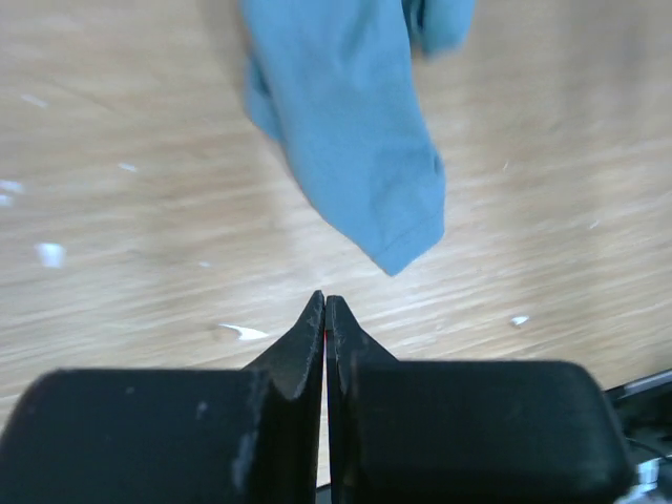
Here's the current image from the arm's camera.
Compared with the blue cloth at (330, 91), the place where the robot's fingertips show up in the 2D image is lower.
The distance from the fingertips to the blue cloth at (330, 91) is 0.129 m.
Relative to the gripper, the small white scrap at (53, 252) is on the left.
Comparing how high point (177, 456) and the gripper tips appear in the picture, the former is lower.
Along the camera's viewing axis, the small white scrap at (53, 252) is 0.251 m out.
